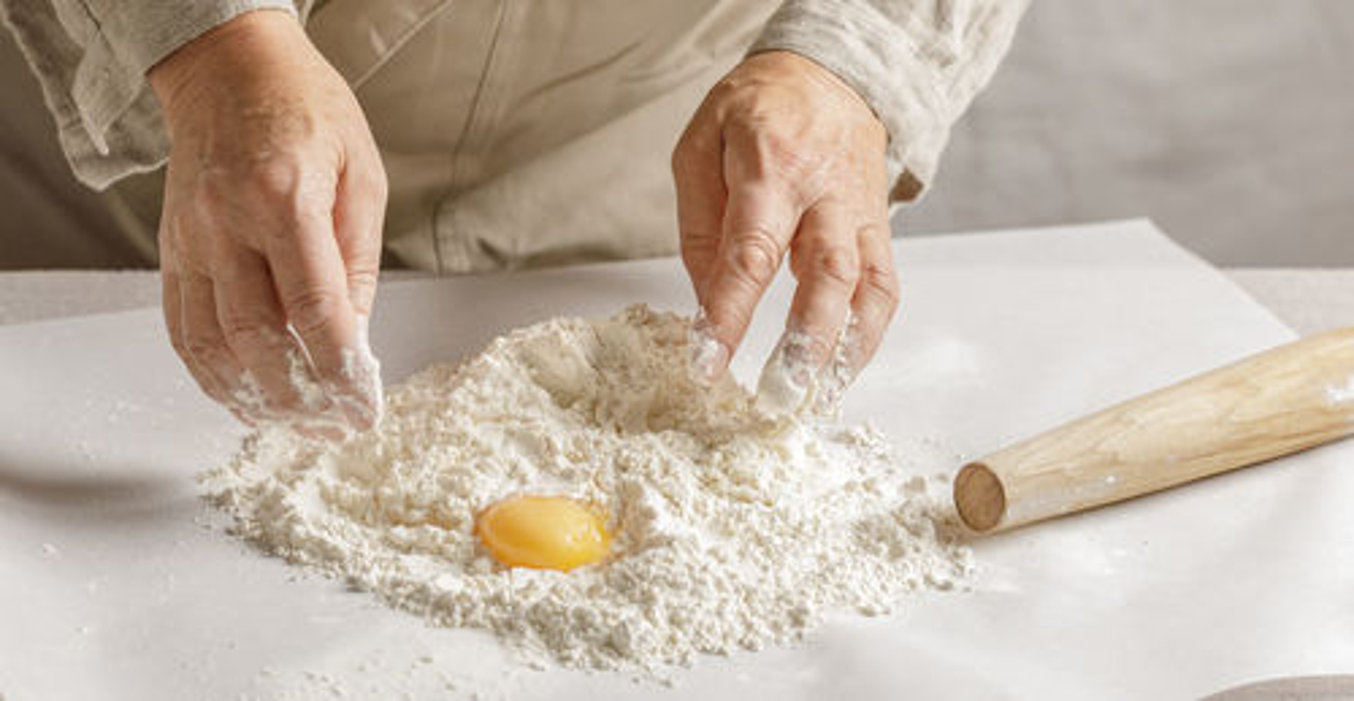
In camera coordinates, the raw egg has a depth of 90 cm.
Between the mound of flour at pixel column 624, row 453 and the raw egg at pixel column 542, row 531, the distance is 6 cm.
The mound of flour appears at a camera distance of 95 cm.
Pixel column 296, row 336 has a depth from the camera of 91 cm.
Seen from the camera, pixel column 922, row 453 lies at a depth of 102 cm.
